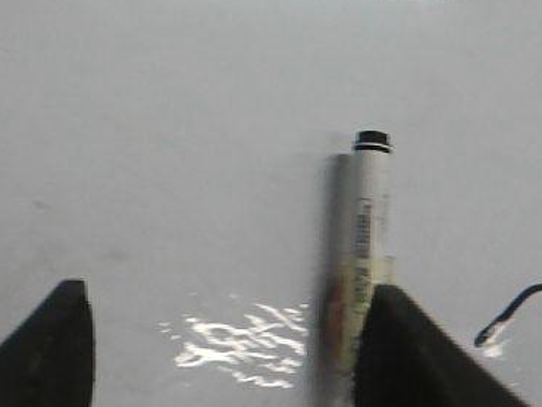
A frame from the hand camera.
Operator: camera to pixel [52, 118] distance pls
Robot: Estimated at 26.7 cm.
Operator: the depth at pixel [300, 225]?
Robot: 29.9 cm, roughly.
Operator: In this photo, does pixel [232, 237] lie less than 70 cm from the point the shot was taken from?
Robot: Yes
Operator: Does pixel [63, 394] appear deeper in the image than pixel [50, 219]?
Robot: No
